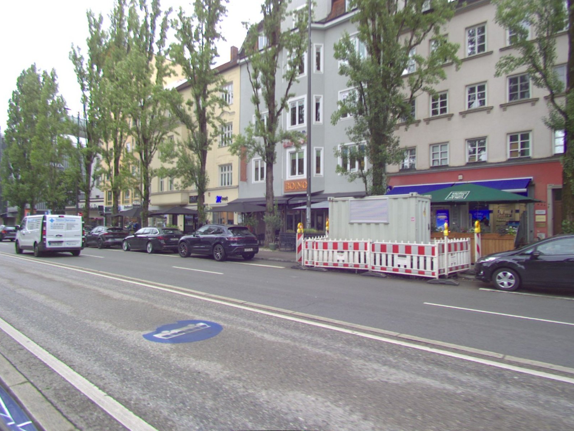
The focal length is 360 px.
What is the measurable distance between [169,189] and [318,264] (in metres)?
29.3

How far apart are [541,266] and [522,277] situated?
1.75 feet

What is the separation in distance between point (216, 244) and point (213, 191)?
19130 mm

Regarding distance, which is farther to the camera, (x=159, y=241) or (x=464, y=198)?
(x=159, y=241)

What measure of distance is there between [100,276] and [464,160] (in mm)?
18943

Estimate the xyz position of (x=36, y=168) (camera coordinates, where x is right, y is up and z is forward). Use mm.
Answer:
(-35565, 6416, 49925)

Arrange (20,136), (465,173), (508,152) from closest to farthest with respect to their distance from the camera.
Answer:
(508,152)
(465,173)
(20,136)

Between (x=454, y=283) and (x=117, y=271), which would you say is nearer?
(x=454, y=283)

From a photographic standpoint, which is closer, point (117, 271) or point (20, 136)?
point (117, 271)

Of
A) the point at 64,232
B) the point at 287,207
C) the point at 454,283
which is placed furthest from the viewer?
the point at 287,207

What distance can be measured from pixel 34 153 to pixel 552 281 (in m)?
54.3

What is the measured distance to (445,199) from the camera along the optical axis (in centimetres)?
1420

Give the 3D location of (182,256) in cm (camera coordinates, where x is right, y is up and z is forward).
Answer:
(-514, -194, 1740)

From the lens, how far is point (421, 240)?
1098 centimetres

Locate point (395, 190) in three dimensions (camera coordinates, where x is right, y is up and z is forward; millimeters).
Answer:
(6618, 1465, 21941)

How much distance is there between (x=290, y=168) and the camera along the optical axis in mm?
27497

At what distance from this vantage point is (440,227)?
14.2 meters

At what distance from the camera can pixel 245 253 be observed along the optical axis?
15.7 meters

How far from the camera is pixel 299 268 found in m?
13.0

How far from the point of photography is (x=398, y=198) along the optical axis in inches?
800

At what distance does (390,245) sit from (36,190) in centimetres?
5545

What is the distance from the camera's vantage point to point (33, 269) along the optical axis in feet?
35.7

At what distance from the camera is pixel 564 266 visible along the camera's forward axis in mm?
8251
